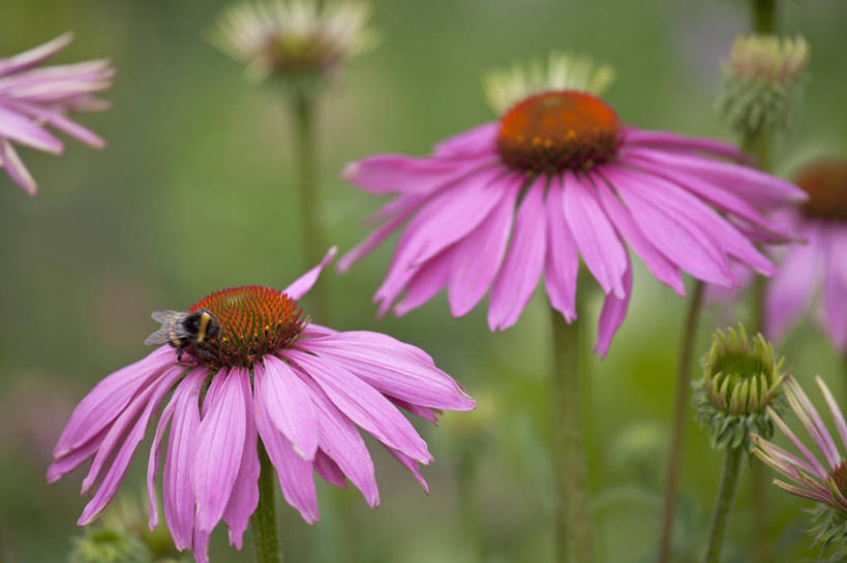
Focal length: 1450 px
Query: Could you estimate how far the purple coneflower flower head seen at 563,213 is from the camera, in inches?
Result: 13.0 inches
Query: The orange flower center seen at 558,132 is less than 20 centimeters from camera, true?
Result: no
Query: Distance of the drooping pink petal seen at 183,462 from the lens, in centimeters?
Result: 27.7 centimeters
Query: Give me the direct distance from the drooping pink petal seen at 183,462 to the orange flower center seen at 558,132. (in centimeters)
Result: 12.5 centimeters
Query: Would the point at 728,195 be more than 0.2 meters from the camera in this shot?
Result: yes
